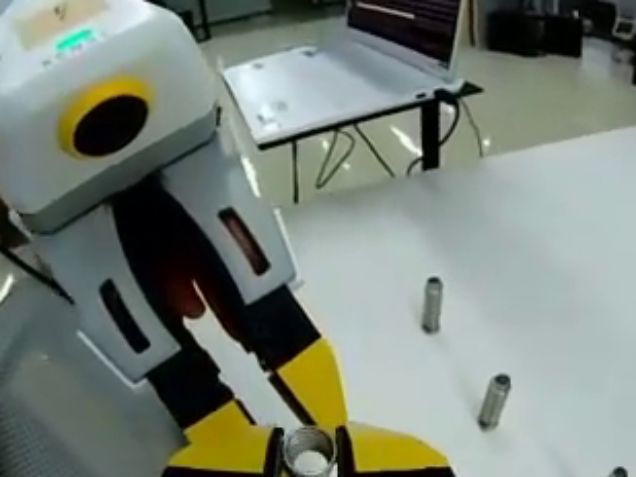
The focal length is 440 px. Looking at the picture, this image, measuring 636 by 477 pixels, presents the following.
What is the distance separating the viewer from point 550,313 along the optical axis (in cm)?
37.3

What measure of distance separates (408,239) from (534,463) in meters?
0.293

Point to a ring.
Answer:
(307,453)

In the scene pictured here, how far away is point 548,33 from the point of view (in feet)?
13.447

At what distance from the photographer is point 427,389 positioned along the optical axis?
1.083ft

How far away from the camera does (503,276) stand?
42.5 centimetres

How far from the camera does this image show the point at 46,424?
0.706ft

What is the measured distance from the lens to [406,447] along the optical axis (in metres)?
0.094

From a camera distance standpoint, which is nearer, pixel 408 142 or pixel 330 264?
pixel 330 264

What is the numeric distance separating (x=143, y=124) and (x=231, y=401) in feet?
0.297

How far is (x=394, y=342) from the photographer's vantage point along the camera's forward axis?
37.5cm

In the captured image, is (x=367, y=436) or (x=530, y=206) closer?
(x=367, y=436)

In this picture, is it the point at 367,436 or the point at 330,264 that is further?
the point at 330,264

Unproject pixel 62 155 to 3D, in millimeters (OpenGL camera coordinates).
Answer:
(-68, 23, -101)

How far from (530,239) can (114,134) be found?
0.473 metres

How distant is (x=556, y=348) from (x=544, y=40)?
5080 millimetres

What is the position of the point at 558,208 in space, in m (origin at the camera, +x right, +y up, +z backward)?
(0.317, 0.039, -0.511)

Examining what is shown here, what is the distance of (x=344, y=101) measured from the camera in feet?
1.613
